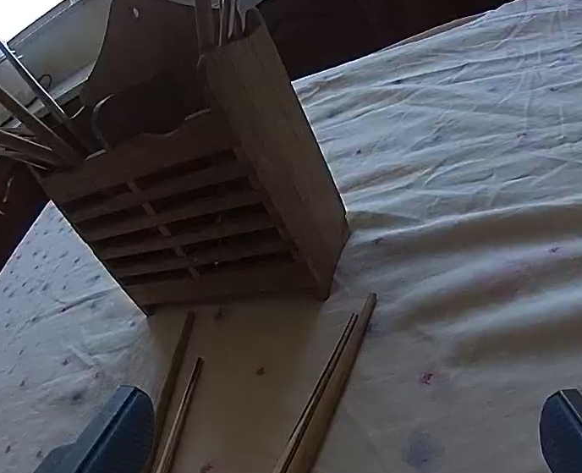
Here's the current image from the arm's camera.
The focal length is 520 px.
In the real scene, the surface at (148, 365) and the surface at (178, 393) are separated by 3.8 centimeters, point to point.
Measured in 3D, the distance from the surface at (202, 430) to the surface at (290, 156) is 14.1 centimeters.
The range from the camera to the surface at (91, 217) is 29.5 centimeters.
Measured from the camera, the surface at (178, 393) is 26.6 centimeters away.
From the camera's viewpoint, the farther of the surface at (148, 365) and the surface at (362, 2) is the surface at (362, 2).
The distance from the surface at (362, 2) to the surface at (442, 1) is 20.3 centimeters.
